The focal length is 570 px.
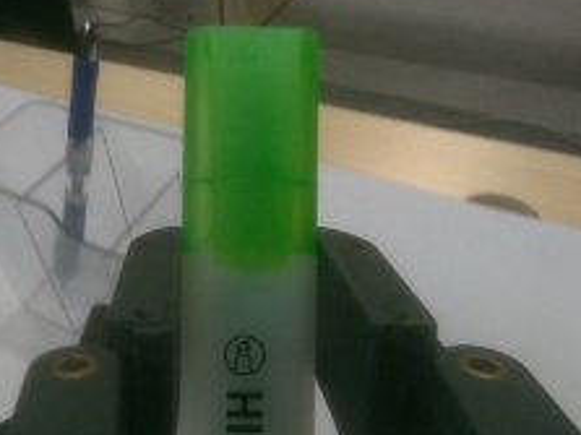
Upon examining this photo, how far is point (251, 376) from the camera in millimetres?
83

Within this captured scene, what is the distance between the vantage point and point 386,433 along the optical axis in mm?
74

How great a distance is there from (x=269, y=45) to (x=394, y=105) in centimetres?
169.6

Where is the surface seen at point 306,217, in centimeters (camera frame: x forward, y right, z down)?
(8.5, 0.2, 0.0)

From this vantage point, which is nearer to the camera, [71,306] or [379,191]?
[71,306]

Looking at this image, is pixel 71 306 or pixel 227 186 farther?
pixel 71 306

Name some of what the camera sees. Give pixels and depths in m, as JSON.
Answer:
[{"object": "green cap", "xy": [251, 168], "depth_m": 0.082}]

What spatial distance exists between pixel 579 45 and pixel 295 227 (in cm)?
216.3

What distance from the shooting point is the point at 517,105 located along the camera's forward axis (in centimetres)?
172.8

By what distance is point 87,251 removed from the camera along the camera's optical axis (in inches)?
8.56

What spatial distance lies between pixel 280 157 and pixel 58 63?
0.534 metres

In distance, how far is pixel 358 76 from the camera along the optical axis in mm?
1833

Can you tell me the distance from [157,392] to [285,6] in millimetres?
2285

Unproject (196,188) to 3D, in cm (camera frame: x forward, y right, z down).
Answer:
(8.2, -1.4, -0.4)

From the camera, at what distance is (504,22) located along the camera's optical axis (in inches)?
82.25

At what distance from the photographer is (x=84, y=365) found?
6.2 centimetres

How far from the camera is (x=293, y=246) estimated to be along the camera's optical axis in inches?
3.28

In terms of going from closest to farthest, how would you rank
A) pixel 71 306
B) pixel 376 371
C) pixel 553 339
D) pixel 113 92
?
pixel 376 371 < pixel 71 306 < pixel 553 339 < pixel 113 92
